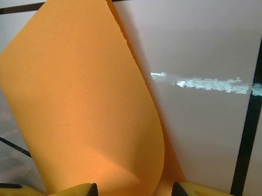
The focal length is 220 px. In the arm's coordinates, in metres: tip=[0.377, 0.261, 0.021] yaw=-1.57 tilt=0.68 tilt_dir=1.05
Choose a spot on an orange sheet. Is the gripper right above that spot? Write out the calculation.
Orange sheet: pixel (83, 128)
Going straight down, the gripper lands at: (148, 185)
Offset right in the picture ~ -0.040 m
Offset up in the picture ~ 0.024 m
Picture right, in the arm's axes = (cos(yaw), sin(yaw)) = (cos(-1.57), sin(-1.57)) = (0.001, -1.000)
Picture up, in the arm's axes = (-sin(yaw), cos(yaw)) = (1.000, 0.001)
Move = offset right * picture right + offset up * picture up = -0.040 * (0.001, -1.000) + 0.024 * (1.000, 0.001) = (0.024, 0.040) m
New position = tip + move = (0.377, 0.261) + (0.024, 0.040) = (0.401, 0.301) m
Distance to move = sqrt(0.024**2 + 0.040**2) = 0.047 m
Lined up (within 0.02 m)? 0.047 >= 0.02, so no
